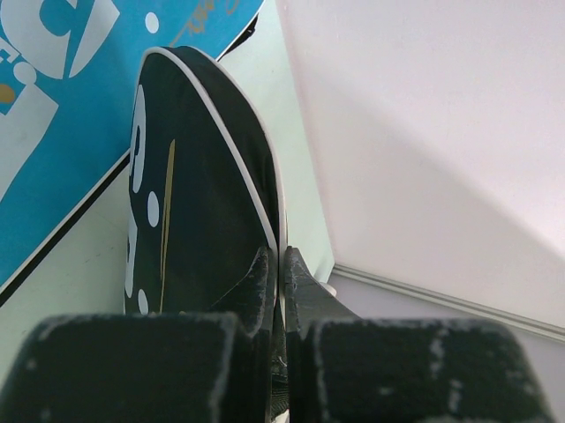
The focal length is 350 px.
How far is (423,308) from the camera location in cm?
103.1

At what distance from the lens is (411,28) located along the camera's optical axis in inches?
18.31

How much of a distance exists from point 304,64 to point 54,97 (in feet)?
1.40

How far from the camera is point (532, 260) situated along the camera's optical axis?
73.9cm

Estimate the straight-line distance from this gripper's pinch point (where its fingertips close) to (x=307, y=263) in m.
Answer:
0.73

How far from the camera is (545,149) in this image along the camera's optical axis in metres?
0.53

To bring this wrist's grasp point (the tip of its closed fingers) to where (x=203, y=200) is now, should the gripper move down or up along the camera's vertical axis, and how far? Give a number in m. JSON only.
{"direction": "up", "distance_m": 0.025}

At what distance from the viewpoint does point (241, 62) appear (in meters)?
0.45

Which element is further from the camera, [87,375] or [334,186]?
[334,186]

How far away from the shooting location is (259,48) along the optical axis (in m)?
0.48

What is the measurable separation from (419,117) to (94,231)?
50.3 cm

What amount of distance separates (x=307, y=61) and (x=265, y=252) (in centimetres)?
51.2

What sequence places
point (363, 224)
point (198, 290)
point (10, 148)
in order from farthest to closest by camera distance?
point (363, 224)
point (10, 148)
point (198, 290)

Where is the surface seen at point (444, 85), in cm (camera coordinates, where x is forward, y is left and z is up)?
(51.0, -23.7, 19.1)

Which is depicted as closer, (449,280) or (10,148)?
(10,148)

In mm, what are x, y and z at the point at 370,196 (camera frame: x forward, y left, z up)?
(780, -192, 41)

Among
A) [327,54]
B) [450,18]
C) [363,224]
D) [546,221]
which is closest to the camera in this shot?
[450,18]

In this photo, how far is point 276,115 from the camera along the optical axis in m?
0.57

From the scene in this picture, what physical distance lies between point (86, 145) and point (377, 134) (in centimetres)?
49.7

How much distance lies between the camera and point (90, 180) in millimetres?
274

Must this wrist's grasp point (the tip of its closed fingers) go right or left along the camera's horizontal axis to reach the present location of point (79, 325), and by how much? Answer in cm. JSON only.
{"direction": "left", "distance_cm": 1.9}

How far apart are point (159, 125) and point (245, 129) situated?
8.3 cm

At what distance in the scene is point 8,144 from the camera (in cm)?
21.6

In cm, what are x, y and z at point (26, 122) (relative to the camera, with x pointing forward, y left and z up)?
(22.3, 16.9, 6.0)

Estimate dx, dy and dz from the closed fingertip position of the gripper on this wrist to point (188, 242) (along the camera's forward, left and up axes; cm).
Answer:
(4.5, 5.3, 0.1)

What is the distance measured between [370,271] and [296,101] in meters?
0.64

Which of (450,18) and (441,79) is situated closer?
(450,18)
